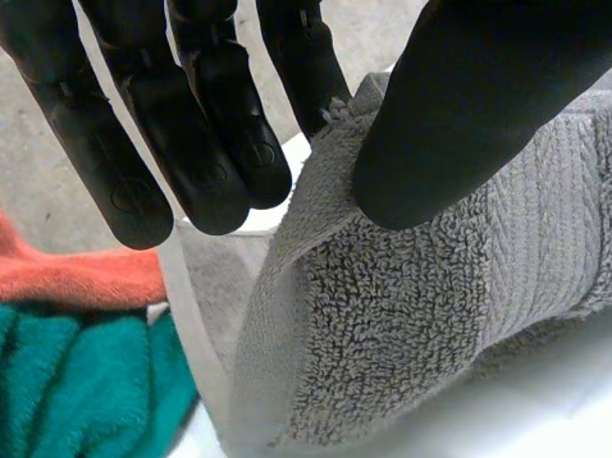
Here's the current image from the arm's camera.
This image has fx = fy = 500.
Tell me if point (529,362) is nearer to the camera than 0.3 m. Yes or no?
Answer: yes
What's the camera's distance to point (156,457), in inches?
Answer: 10.0
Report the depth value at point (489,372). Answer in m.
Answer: 0.215
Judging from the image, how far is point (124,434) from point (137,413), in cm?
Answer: 1.1
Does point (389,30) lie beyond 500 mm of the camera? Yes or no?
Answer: yes
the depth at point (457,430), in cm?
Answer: 19.9
